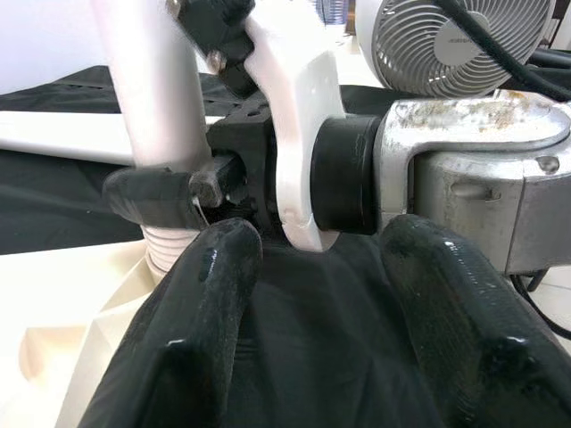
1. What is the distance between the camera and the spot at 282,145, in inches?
4.6 in
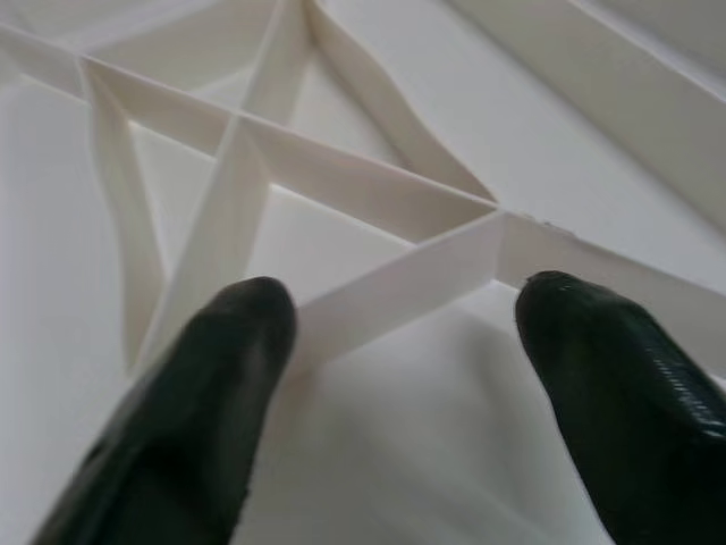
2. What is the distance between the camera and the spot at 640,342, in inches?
2.6 in
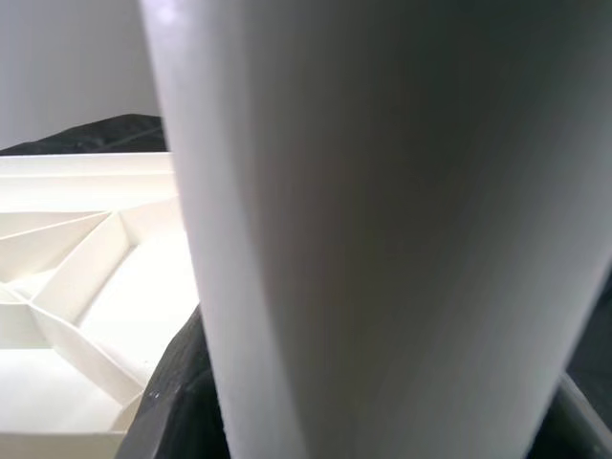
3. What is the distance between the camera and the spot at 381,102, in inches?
1.6 in
